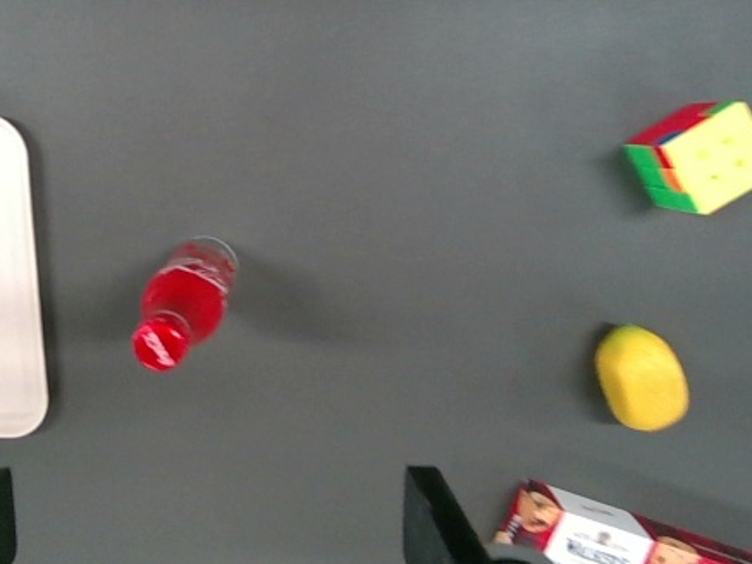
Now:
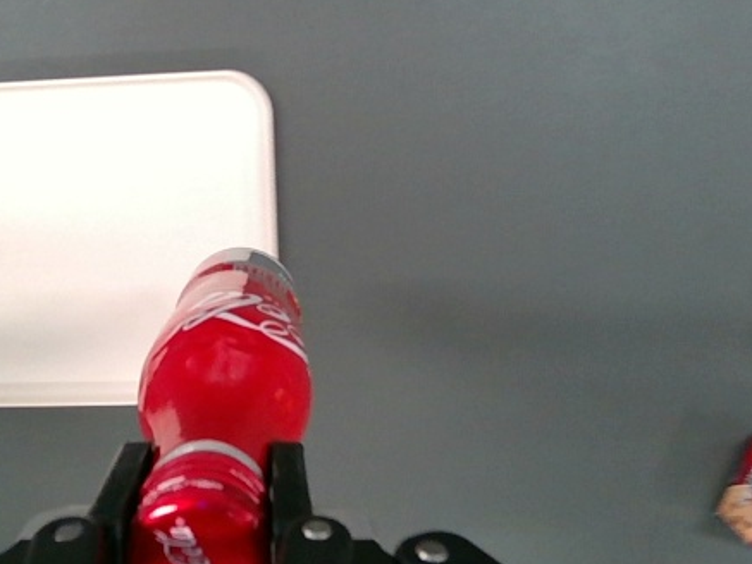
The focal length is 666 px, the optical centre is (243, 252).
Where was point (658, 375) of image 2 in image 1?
[424, 422]
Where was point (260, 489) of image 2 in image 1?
moved
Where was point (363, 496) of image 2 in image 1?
[138, 532]
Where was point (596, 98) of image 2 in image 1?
[353, 146]
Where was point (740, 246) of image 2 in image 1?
[502, 297]
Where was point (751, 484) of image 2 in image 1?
[510, 532]
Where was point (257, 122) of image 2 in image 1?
[18, 164]
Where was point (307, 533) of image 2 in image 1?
on the gripper
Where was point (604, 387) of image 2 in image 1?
[372, 433]
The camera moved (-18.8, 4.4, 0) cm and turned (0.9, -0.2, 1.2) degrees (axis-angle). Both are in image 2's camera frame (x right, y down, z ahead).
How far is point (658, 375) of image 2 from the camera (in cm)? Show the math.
Match in image 1: (424, 422)
Lens distortion: small
Corrected for the turn = (424, 422) rotated by (-0.9, 0.2, -1.2) degrees = (431, 429)
Shift in x = 431 - 658 = -227 px
Pixels from centre = 431 - 243 = 188 px
Depth = (focal length * move right - pixels from centre * move ahead) / shift = (666 * (-18.8) - 188 * 0) / (-227) = (-12520.8 - 0) / (-227) = -12520.8 / (-227) = 55.2 cm
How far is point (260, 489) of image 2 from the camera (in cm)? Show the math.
Match in image 1: it moved, so can't triangulate
Depth ~ 13.2 cm
